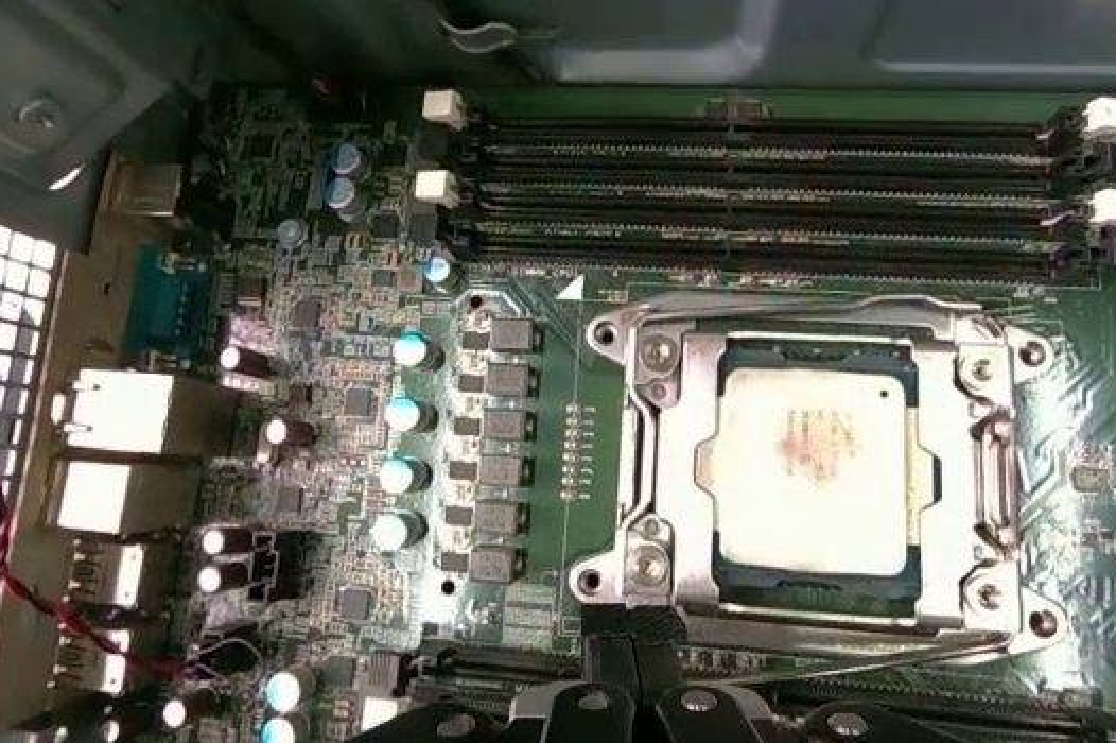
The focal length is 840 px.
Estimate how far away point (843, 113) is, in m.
0.20
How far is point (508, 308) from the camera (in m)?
0.20
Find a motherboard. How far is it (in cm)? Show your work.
Pixel: (803, 383)
Endpoints: (683, 89), (685, 663)
Size in pixels = sqrt((685 - 683)**2 + (663 - 89)**2) = 574 px
True size ~ 13.2 cm
Depth = focal length * true size / size in pixels = 840 * 13.2 / 574 = 19.3 cm
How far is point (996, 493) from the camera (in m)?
0.17
